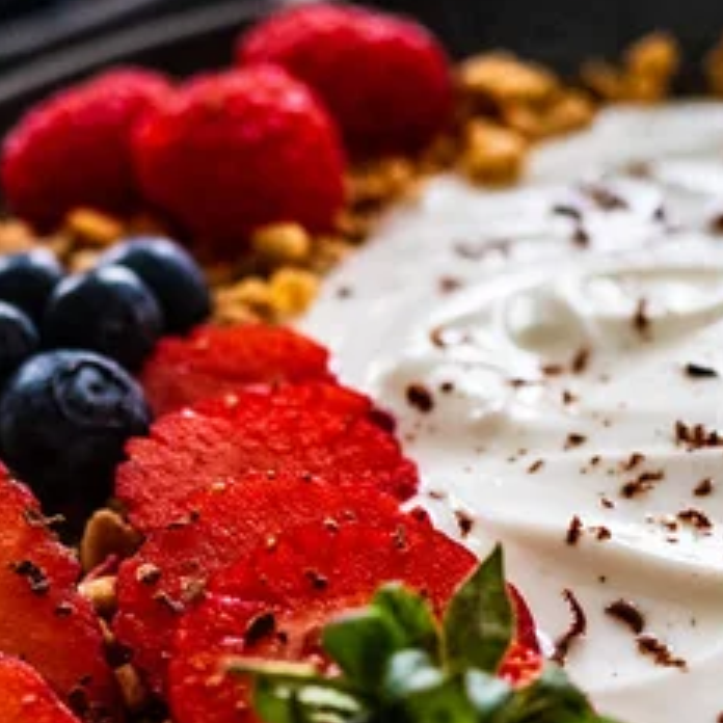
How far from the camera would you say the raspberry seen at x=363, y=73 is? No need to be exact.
12 inches
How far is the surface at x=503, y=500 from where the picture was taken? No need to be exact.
10 inches
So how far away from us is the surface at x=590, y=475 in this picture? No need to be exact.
10 inches
